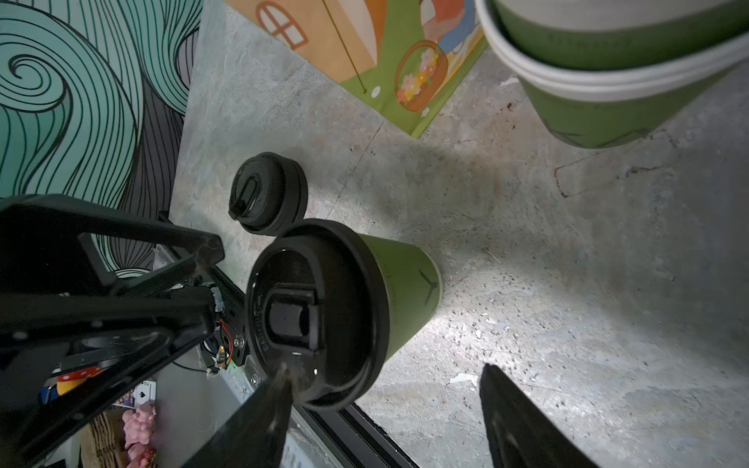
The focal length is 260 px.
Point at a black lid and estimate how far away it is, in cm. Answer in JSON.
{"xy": [269, 186], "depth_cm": 28.0}
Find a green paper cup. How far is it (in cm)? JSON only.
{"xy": [604, 93], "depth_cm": 7.5}
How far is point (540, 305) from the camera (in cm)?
17.6
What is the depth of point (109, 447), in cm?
51.3
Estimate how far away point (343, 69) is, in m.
0.15
